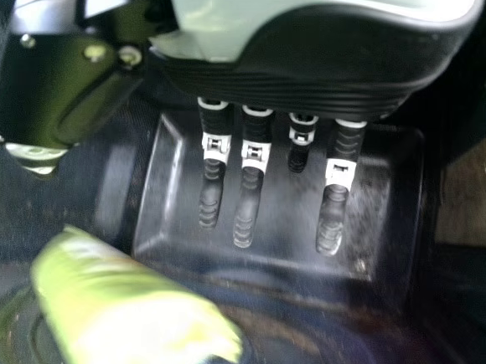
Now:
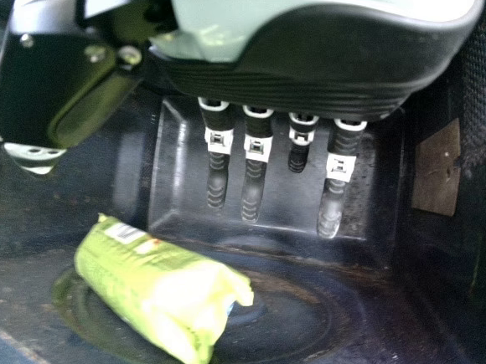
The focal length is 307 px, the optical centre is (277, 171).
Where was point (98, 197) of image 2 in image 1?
[77, 210]
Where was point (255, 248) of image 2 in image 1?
[248, 283]
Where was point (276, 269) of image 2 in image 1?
[271, 308]
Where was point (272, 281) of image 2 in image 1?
[265, 323]
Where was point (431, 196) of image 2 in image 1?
[464, 225]
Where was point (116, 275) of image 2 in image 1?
[61, 299]
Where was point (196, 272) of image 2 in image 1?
[155, 307]
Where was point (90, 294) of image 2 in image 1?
[42, 317]
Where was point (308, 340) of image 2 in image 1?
out of view
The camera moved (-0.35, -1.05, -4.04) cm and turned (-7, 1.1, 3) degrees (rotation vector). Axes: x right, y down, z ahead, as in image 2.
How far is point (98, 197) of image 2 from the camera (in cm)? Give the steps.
Match in image 1: (77, 210)
Lens distortion: too large to triangulate
Estimated depth ≈ 30.0 cm
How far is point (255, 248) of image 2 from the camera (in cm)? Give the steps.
Match in image 1: (248, 283)
Lens distortion: too large to triangulate
Estimated depth ≈ 36.4 cm
